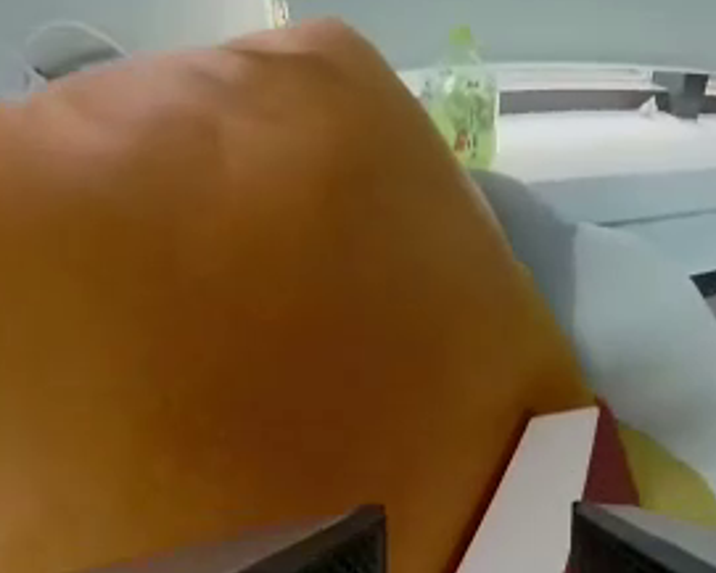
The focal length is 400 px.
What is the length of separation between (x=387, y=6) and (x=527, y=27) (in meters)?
0.238

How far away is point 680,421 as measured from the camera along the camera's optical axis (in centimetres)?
36.5

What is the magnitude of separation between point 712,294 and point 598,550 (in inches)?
43.37

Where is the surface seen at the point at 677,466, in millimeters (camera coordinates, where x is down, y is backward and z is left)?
(216, -342, -364)

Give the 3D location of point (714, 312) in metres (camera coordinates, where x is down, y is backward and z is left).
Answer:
(0.058, -0.741, -0.882)

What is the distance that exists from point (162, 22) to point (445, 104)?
1.605 feet

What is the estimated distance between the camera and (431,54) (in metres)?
0.605

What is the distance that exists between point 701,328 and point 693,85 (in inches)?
25.49

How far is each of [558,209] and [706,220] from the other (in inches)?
14.38

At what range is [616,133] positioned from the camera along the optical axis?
2.169 feet

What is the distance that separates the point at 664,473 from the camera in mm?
341

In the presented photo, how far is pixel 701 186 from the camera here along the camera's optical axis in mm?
551

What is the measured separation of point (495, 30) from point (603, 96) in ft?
1.141

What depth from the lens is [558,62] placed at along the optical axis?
1.990ft

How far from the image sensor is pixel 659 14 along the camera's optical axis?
0.534m

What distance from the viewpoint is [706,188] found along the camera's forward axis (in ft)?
1.814

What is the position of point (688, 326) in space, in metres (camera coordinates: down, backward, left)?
(0.049, -0.405, -0.428)

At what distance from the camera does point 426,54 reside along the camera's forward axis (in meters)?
0.605
